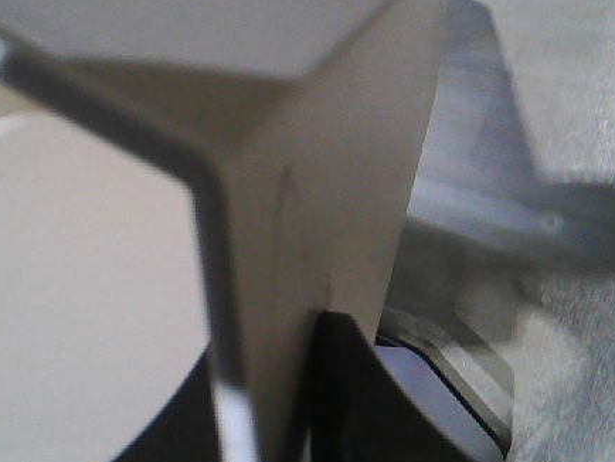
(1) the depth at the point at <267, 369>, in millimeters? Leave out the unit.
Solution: 92
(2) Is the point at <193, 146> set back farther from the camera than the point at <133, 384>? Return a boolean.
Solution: false
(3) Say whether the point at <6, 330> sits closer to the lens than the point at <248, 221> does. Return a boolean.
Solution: false
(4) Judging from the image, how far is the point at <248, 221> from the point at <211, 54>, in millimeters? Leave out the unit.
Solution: 23
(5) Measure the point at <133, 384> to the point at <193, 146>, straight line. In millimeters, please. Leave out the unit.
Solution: 211
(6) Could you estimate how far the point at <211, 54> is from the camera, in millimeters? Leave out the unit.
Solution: 82
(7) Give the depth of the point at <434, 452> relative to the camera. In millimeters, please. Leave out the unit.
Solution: 79
